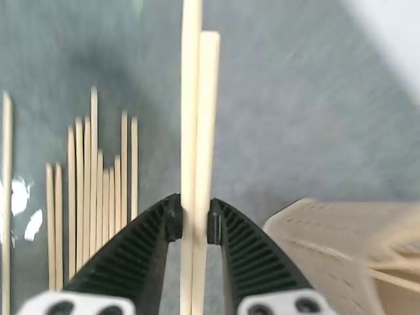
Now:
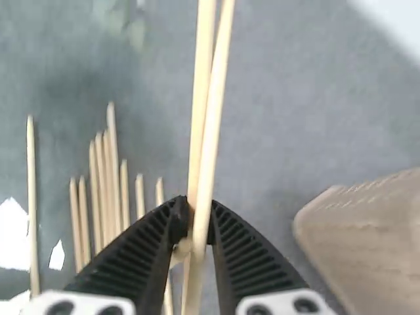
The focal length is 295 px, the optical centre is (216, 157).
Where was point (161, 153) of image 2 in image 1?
[142, 146]
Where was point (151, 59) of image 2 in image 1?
[142, 47]
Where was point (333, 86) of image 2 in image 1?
[320, 98]
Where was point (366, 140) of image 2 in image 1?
[342, 154]
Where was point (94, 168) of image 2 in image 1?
[72, 155]
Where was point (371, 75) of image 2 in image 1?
[358, 91]
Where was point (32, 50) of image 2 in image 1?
[16, 21]
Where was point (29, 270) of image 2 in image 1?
[0, 249]
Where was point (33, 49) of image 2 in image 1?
[17, 21]
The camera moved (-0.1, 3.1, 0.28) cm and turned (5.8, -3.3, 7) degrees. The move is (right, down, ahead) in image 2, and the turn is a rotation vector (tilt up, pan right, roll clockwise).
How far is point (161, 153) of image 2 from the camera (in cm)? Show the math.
Match in image 1: (142, 146)
Lens distortion: small
With the camera's turn undone = (142, 146) rotated by (-5.8, 3.3, -7) degrees = (161, 184)
Shift in y = 184 - 153 = 31 px
Pixels from centre = 184 - 157 = 27 px
Depth = (focal length × move down - pixels from centre × move ahead) / shift = (295 × 3.1 - 27 × 0.28) / 31 = (914.5 - 7.56) / 31 = 906.94 / 31 = 29.3 cm
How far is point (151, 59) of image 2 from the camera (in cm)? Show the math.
Match in image 1: (142, 47)
Lens distortion: small
With the camera's turn undone = (142, 47) rotated by (-5.8, 3.3, -7) degrees = (151, 89)
Shift in y = 89 - 59 = 30 px
Pixels from centre = 89 - 157 = -68 px
Depth = (focal length × move down - pixels from centre × move ahead) / shift = (295 × 3.1 - (-68) × 0.28) / 30 = (914.5 - (-19.04)) / 30 = 933.54 / 30 = 31.1 cm
